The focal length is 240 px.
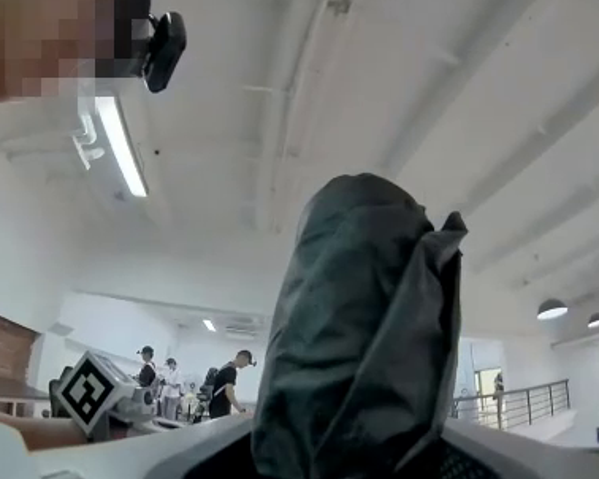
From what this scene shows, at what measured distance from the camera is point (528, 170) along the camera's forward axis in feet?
7.602

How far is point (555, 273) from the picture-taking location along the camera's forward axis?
324.1 cm

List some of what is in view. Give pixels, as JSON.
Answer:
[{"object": "dark fabric", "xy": [363, 357]}]

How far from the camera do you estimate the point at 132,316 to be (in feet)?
14.247

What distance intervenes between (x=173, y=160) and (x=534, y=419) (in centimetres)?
788.0

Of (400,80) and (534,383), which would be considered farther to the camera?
(534,383)

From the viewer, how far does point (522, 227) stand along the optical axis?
3.040 m

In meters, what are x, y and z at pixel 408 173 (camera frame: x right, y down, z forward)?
(1.345, -0.891, 2.903)

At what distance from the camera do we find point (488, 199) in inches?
108.83

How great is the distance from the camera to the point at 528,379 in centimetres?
315.7

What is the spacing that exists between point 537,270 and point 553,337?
243.7cm

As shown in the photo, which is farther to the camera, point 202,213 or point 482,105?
point 202,213

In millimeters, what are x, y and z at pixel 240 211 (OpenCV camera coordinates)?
(-841, -403, 3497)

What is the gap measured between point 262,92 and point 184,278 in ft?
7.872

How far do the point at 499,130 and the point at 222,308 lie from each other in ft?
13.225

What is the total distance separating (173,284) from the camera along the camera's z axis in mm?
3098

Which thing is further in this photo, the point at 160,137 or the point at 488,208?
the point at 488,208

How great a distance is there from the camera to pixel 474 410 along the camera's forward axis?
10.441 feet
